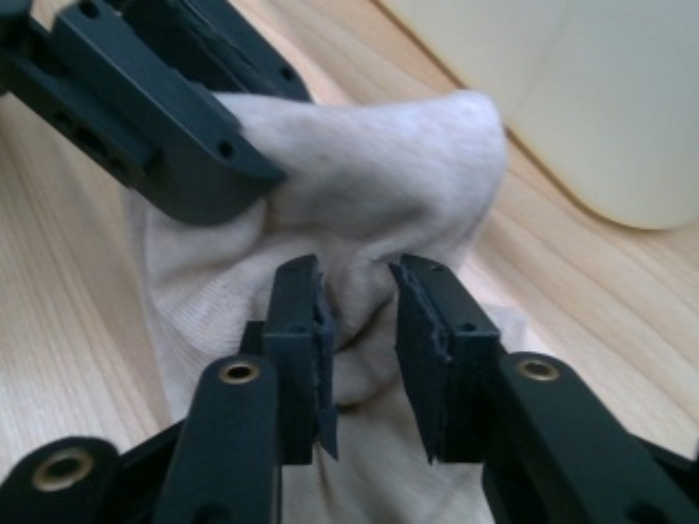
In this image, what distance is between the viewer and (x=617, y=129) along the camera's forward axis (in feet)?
0.430

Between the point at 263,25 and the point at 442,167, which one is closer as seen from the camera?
the point at 442,167

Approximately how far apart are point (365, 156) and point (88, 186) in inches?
3.89

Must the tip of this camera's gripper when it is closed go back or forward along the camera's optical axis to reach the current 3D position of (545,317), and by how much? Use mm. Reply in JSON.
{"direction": "forward", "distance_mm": 21}

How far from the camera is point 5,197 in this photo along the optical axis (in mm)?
130

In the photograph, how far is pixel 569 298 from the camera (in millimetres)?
138

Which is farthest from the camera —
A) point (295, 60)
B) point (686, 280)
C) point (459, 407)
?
point (295, 60)

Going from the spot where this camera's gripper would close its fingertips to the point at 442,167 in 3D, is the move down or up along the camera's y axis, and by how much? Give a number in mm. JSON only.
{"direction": "up", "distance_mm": 23}

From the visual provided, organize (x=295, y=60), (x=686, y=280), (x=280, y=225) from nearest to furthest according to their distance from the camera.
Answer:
1. (x=280, y=225)
2. (x=686, y=280)
3. (x=295, y=60)

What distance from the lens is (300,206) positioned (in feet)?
0.282

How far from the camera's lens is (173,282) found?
0.086m

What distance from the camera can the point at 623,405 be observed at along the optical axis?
0.408 feet

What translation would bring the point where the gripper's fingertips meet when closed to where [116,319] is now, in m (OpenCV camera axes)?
(-0.061, 0.008, 0.004)

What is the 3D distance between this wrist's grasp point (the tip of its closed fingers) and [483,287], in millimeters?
43

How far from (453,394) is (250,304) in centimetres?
4.0

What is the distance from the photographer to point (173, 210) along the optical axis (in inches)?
3.32

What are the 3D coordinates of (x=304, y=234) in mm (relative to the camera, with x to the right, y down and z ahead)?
(-8, -5, 89)

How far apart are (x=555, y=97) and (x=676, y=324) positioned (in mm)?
73

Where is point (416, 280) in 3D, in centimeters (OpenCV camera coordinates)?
(1.1, 0.3, 8.1)

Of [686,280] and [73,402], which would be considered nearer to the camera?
[73,402]

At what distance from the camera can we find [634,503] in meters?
0.043

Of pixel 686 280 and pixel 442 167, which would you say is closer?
pixel 442 167

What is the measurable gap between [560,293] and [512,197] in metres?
0.034

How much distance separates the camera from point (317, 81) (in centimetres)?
17.0

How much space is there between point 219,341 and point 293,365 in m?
0.029

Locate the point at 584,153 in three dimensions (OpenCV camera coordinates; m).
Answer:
(0.068, -0.032, 0.143)

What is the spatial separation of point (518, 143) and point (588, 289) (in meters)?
0.056
